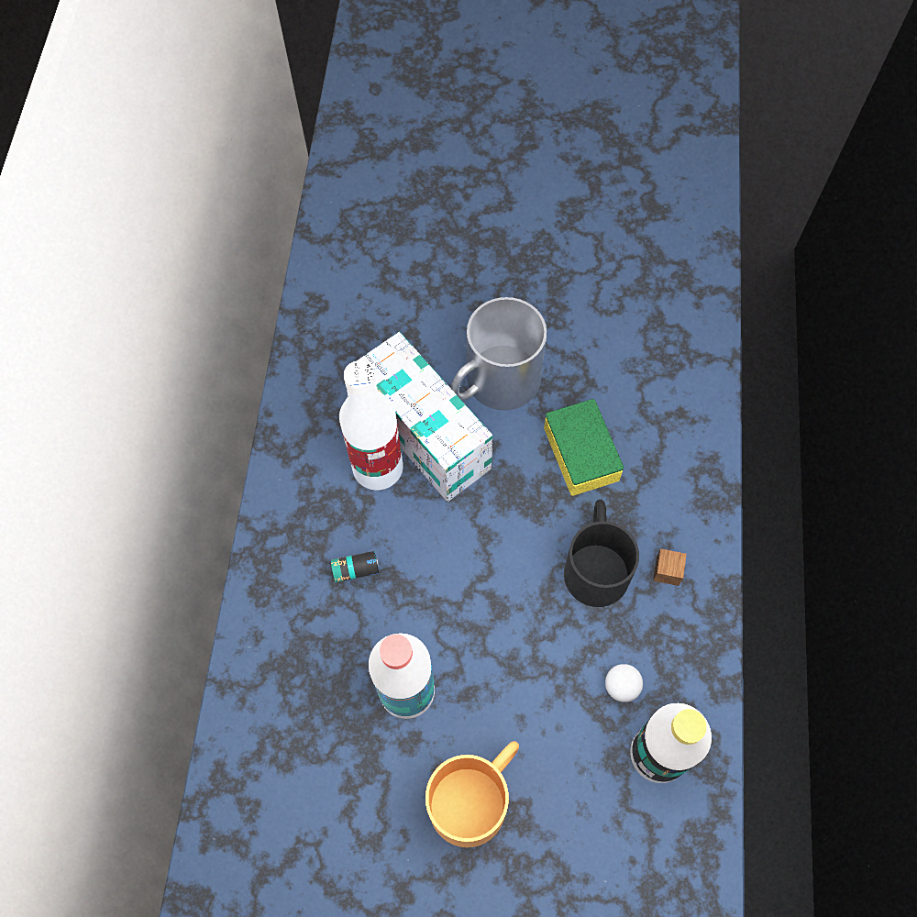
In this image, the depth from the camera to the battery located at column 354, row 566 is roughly 1181 mm.
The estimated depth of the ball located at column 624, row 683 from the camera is 1111 mm.
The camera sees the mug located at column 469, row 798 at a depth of 1101 mm.
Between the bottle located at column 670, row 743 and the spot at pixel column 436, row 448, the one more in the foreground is the bottle located at column 670, row 743.
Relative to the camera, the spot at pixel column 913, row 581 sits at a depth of 1439 mm.
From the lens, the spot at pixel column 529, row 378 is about 1228 mm away.
